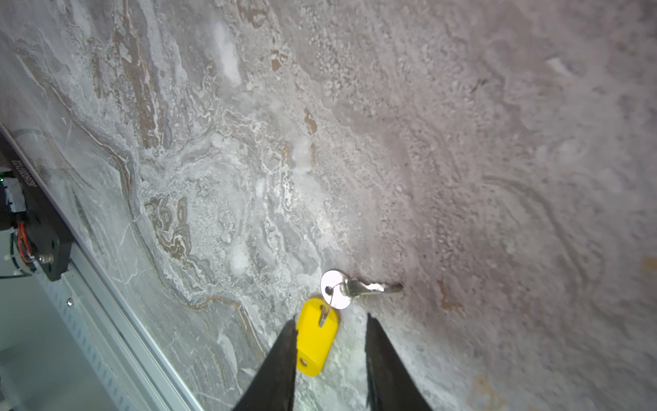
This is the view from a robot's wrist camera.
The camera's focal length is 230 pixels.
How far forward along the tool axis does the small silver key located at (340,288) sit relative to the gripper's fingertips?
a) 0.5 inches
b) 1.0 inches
b
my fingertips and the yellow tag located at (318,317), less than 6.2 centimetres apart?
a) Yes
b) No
a
